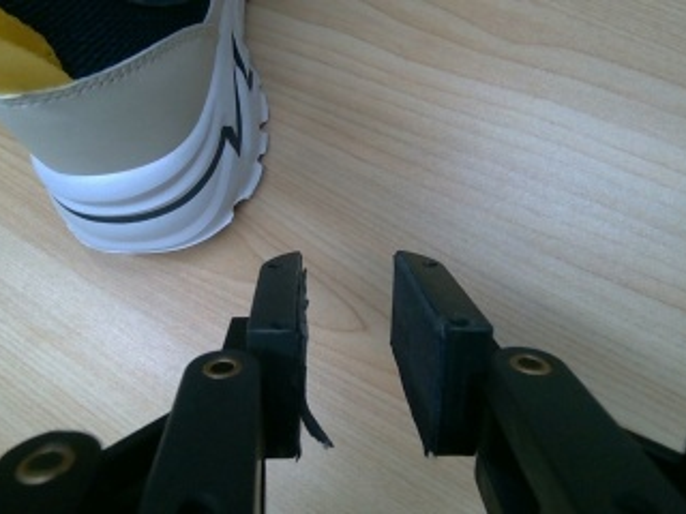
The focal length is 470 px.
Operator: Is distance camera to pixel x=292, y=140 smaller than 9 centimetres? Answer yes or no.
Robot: no
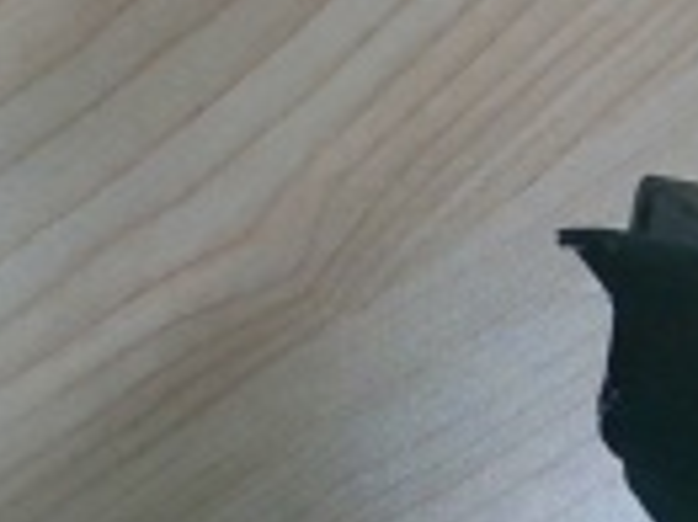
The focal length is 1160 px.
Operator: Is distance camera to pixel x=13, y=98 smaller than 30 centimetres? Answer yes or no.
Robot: yes
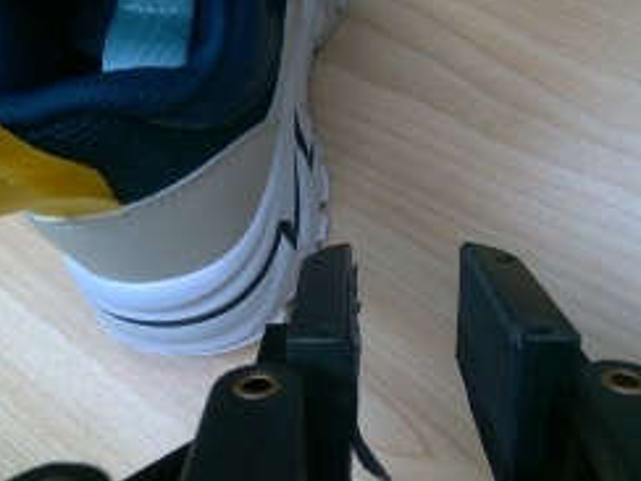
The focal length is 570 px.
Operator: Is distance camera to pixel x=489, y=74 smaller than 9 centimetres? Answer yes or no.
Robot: no
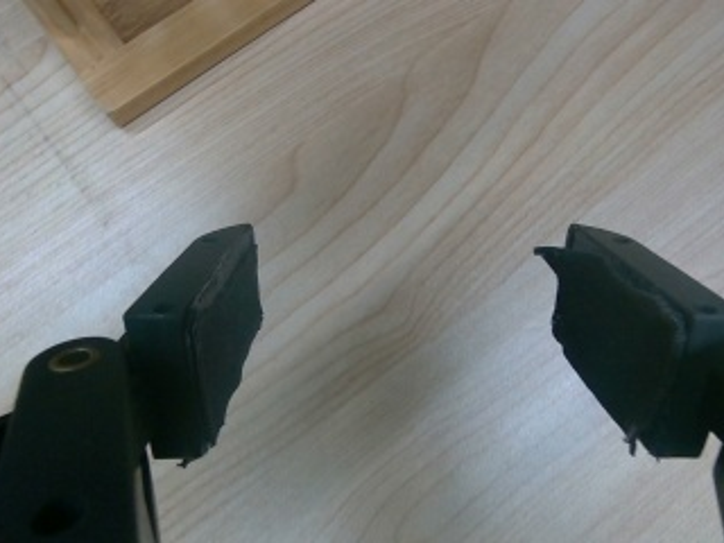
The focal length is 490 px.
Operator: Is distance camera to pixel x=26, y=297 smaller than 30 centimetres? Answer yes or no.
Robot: yes
